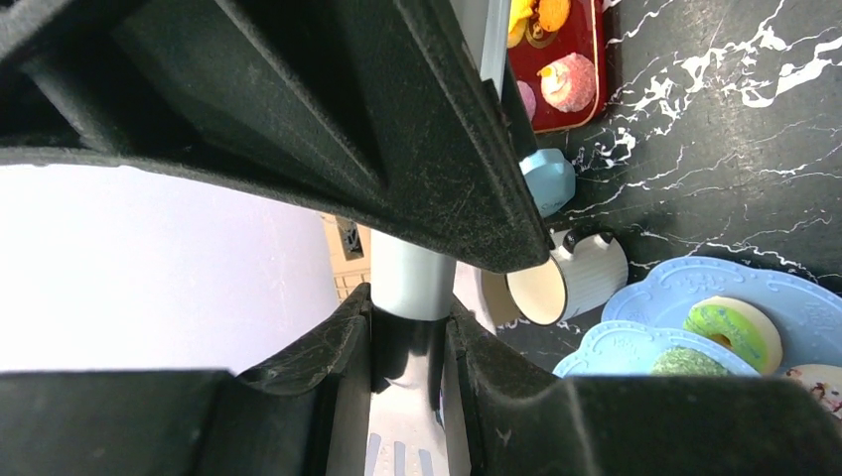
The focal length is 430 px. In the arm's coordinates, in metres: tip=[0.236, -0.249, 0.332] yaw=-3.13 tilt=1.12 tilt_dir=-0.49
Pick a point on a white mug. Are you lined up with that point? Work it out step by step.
White mug: at (562, 288)
Going straight down, the gripper lands at: (815, 174)
Offset right in the image: about -0.117 m
Offset up in the image: about -0.124 m
Image right, in the arm's axes = (cos(yaw), sin(yaw)) = (cos(-3.13), sin(-3.13)) = (-1.000, -0.012)
Image up, in the arm's axes = (-sin(yaw), cos(yaw)) = (0.012, -1.000)
Move = offset right * image right + offset up * image up = -0.117 * (-1.000, -0.012) + (-0.124) * (0.012, -1.000) = (0.116, 0.125) m
New position = tip + move = (0.236, -0.249) + (0.116, 0.125) = (0.352, -0.124) m
Distance to move = sqrt(0.116^2 + 0.125^2) = 0.171 m
Lined up (within 0.02 m)? 0.171 >= 0.02, so no
